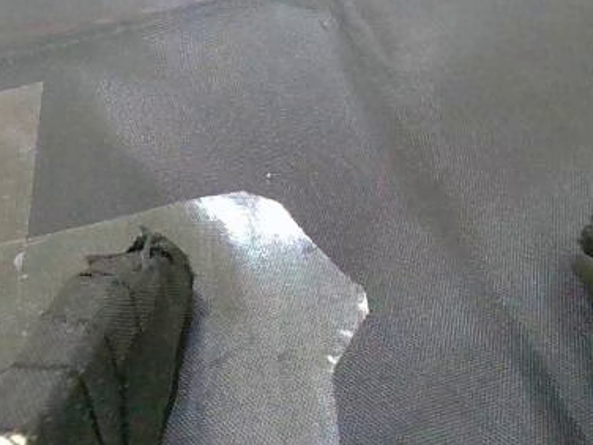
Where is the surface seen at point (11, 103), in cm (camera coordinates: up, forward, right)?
(2.7, 14.8, -6.3)

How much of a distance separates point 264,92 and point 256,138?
1.5 cm

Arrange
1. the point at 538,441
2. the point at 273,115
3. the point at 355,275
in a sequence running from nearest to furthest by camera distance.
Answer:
the point at 538,441 < the point at 355,275 < the point at 273,115

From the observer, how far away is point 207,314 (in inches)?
4.28

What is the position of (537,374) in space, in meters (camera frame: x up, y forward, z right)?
(-0.023, 0.095, 0.036)

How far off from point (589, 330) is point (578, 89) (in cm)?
6.0

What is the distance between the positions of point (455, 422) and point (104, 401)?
0.161 ft

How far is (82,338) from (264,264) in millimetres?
47

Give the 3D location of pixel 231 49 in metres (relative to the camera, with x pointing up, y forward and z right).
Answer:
(0.041, 0.154, -0.015)

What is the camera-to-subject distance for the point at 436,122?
0.432 feet

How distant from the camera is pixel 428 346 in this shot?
0.330 feet

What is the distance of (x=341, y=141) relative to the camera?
131 millimetres

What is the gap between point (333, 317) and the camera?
0.106m

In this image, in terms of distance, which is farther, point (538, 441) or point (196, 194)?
point (196, 194)

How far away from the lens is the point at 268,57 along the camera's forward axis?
0.151 metres

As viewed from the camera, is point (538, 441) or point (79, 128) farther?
point (79, 128)

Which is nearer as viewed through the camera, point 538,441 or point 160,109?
point 538,441

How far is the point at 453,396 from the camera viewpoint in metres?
0.095

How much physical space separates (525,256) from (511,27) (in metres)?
0.068

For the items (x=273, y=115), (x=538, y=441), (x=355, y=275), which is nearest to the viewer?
(x=538, y=441)

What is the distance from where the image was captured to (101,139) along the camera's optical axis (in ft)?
0.450

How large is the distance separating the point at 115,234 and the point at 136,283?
37mm

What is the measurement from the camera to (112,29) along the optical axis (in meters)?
0.164
